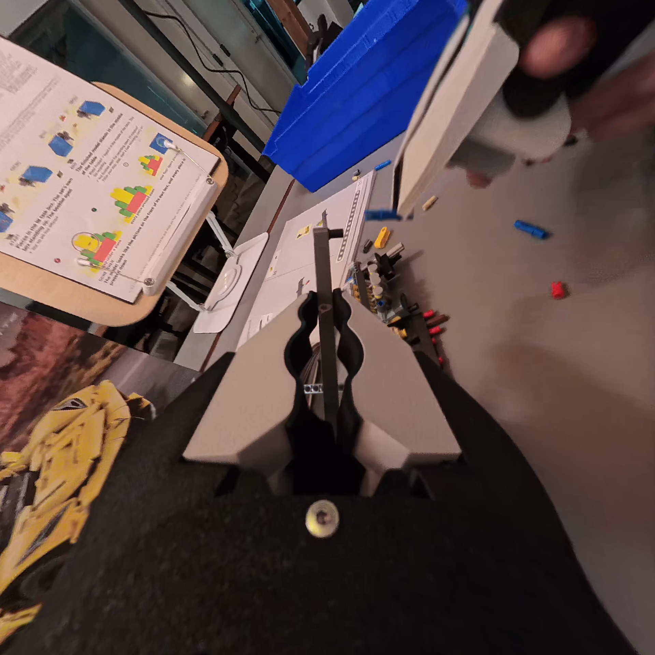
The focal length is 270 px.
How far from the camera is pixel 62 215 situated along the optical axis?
37.5 cm

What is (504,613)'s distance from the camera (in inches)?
1.56

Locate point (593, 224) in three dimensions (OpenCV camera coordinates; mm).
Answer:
(164, -63, 170)

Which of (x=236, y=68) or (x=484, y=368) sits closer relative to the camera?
(x=484, y=368)

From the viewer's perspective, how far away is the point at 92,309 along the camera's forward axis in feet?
1.225

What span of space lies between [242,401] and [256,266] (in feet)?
1.566

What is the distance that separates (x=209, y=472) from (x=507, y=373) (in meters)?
0.170

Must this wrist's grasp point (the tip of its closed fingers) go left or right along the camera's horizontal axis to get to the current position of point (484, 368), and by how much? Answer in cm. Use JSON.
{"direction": "right", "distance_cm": 10.0}

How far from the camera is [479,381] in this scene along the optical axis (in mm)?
174

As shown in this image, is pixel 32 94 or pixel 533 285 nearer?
pixel 533 285

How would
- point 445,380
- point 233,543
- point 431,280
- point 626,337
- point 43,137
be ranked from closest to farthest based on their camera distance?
point 233,543 → point 445,380 → point 626,337 → point 431,280 → point 43,137

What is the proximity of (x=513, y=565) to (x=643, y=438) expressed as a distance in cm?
13.1

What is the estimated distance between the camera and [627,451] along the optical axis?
4.75 inches

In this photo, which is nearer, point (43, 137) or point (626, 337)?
point (626, 337)

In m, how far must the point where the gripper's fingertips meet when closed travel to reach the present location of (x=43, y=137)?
0.520

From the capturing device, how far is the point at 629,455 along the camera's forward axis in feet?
0.394

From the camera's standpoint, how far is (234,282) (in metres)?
0.539

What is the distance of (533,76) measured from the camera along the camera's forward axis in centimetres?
10.6

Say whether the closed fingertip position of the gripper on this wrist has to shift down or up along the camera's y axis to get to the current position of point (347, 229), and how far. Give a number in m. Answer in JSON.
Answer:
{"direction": "up", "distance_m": 0.113}

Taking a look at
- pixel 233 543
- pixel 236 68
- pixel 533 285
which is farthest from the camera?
pixel 236 68

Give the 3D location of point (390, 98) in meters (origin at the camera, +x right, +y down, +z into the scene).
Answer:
(0.078, -0.283, 0.339)

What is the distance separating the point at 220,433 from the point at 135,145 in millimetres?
542

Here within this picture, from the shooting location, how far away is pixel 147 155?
16.91 inches

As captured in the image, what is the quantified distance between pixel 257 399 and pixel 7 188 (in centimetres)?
52.5

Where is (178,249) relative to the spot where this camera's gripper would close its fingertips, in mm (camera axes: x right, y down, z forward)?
(-226, -104, 266)

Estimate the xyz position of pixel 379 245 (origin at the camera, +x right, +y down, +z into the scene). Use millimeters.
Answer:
(56, -87, 294)
